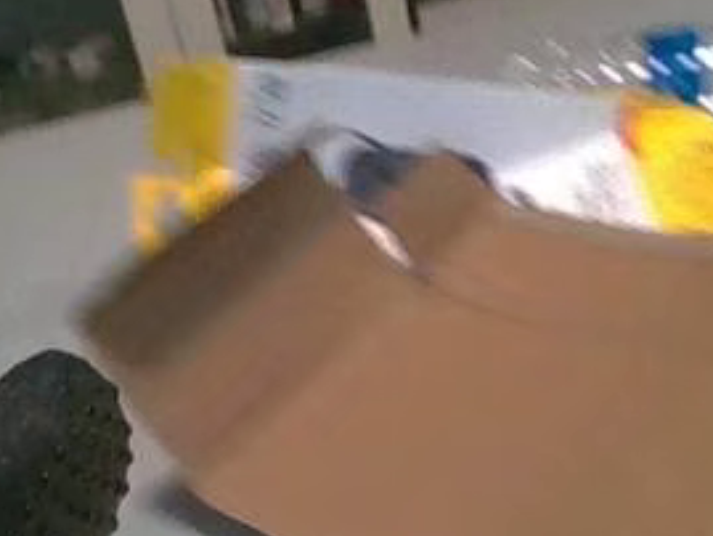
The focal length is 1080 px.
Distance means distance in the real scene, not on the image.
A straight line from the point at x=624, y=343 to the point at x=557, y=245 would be 5.3 cm long.
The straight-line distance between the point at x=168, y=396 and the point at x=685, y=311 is 14.0 cm.
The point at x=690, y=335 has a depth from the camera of 28.4 cm.
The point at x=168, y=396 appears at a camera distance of 27.4 cm.
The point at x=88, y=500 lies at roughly 9.0 cm from the camera.
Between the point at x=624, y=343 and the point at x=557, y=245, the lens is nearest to the point at x=624, y=343.
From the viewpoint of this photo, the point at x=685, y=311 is 29.3 cm away.
